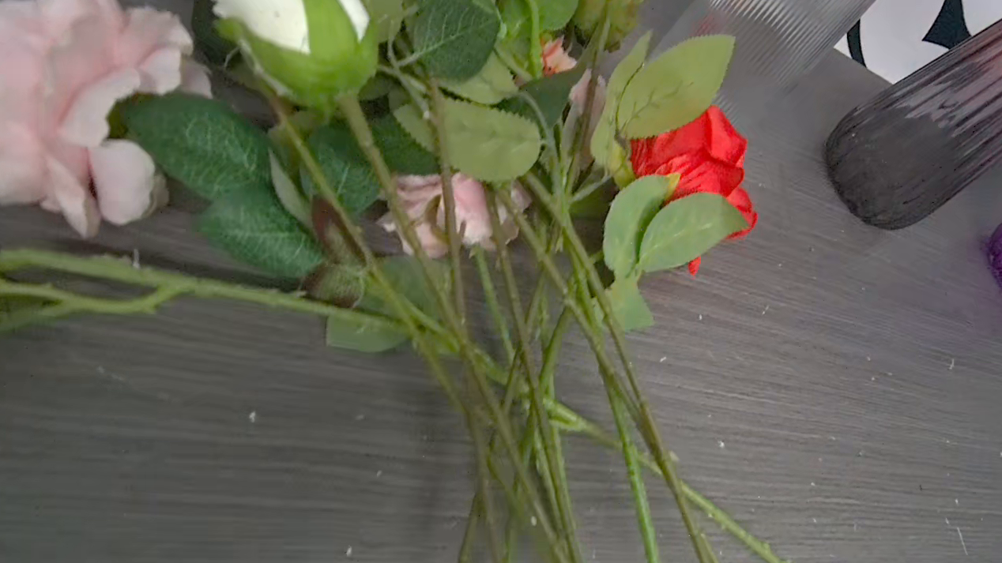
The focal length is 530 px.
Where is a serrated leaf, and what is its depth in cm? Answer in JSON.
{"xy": [671, 90], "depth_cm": 26.3}
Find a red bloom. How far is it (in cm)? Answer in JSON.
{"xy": [702, 152], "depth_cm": 26.7}
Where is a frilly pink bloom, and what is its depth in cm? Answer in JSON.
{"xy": [54, 54], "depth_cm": 15.3}
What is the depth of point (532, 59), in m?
0.253
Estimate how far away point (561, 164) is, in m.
0.238
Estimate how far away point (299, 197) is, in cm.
19.2
